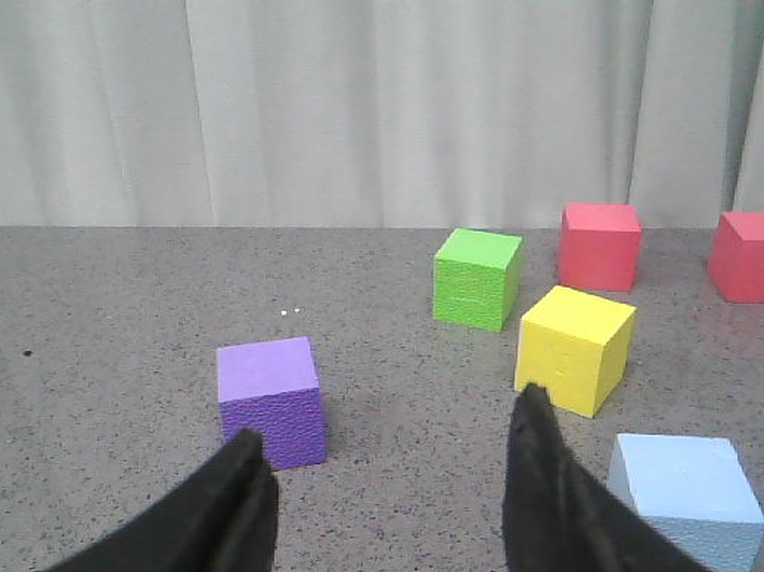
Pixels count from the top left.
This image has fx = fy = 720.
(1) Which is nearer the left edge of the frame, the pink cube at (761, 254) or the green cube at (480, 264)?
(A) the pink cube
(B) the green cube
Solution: B
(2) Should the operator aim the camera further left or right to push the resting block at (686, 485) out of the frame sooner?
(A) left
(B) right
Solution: A
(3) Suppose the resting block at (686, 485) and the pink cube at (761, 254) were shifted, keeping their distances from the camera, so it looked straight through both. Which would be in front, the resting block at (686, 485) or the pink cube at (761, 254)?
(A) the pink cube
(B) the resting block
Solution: B
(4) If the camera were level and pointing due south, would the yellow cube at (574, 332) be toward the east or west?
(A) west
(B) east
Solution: A
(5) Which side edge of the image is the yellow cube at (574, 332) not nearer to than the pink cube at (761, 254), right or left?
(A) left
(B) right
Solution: B
